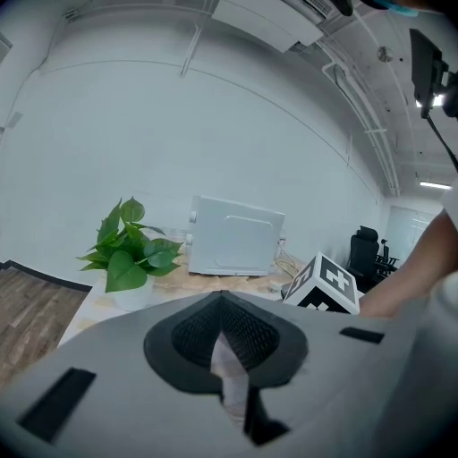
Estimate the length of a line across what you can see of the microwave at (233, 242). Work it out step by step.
Actual size ~ 23.9 cm
Edges: (229, 275), (239, 203)
Apparent size = sqrt((239 - 229)**2 + (275 - 203)**2) = 73 px
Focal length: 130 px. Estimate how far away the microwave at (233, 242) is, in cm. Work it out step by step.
Distance from the camera = focal length * actual size / apparent size = 130 * 23.9 / 73 = 42.6 cm
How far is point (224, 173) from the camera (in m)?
1.063
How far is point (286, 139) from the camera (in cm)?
116.9
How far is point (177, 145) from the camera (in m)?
0.909
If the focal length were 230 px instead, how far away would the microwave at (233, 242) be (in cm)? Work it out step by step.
Distance from the camera = focal length * actual size / apparent size = 230 * 23.9 / 73 = 75.3 cm
